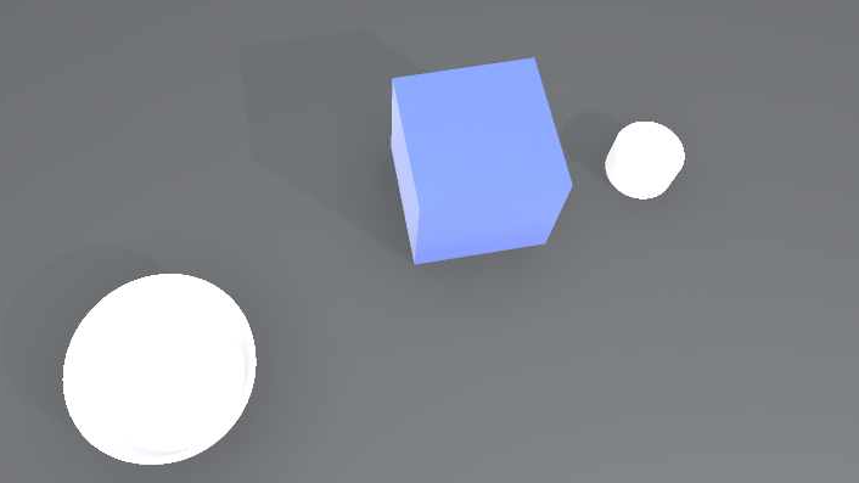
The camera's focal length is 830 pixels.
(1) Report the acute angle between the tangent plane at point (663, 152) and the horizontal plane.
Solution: 0 deg
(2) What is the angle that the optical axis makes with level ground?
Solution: 68 deg
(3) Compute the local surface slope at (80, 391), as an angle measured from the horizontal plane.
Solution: 78 deg
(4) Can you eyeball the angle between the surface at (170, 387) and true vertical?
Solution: 90 deg
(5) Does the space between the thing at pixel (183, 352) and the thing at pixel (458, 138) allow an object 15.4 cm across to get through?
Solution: No
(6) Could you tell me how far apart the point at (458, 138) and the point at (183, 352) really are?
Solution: 14.7 cm
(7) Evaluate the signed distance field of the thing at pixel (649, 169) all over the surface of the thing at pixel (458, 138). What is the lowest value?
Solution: 3.7 cm
